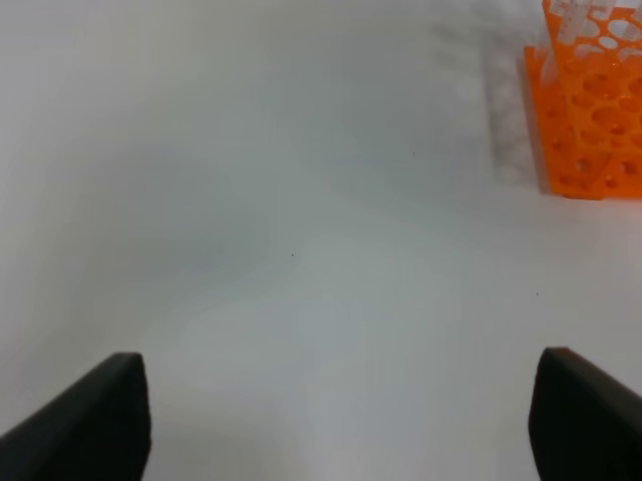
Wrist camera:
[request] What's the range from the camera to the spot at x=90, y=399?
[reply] Approx. 0.10 m
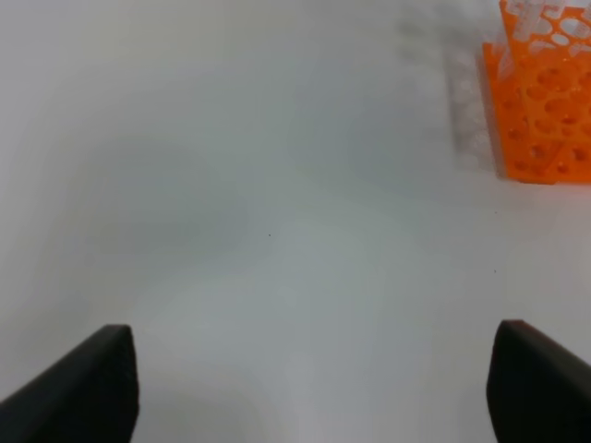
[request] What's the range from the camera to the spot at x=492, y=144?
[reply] Approx. 0.50 m
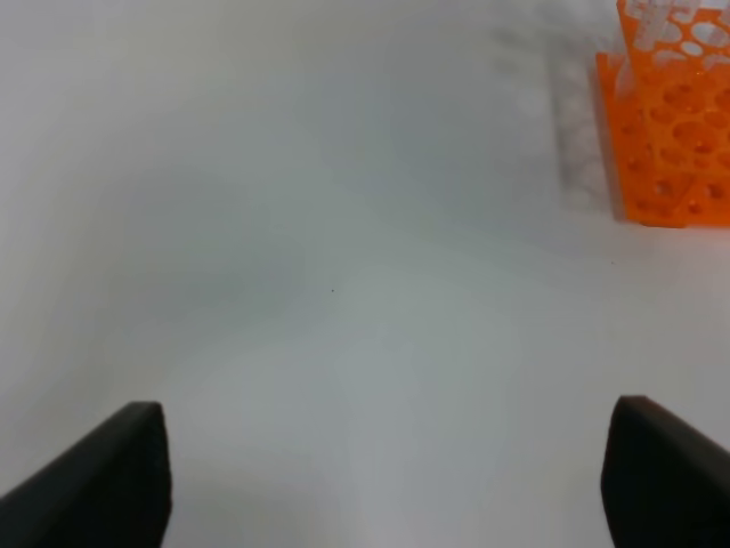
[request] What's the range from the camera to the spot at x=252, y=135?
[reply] Approx. 0.50 m
